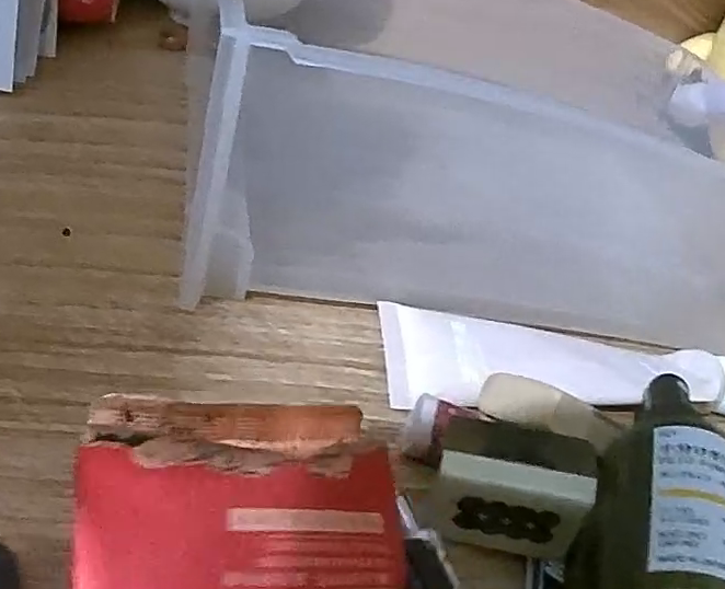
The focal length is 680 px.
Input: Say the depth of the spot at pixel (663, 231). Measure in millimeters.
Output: 189 millimeters
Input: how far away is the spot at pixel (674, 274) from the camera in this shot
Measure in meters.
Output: 0.204 meters
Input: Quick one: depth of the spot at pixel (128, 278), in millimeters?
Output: 176 millimeters
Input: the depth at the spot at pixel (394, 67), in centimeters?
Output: 13.9 centimeters
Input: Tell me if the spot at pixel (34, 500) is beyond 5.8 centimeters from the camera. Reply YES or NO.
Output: YES
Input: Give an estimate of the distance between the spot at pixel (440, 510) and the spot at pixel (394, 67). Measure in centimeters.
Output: 9.4 centimeters
